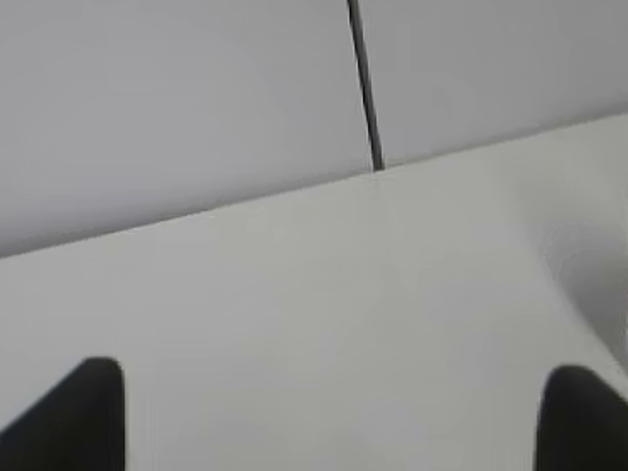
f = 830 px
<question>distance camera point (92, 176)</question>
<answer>654 mm</answer>
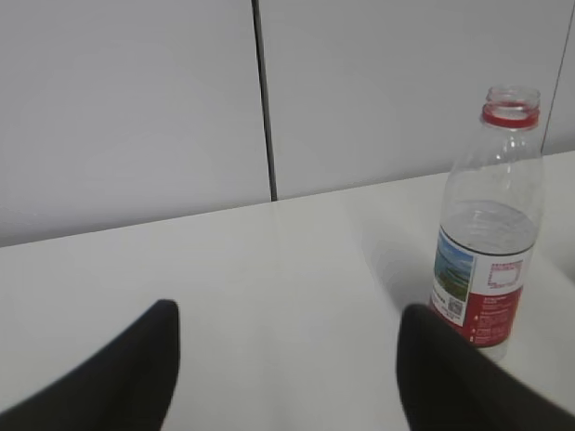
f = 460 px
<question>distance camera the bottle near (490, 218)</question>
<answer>289 mm</answer>
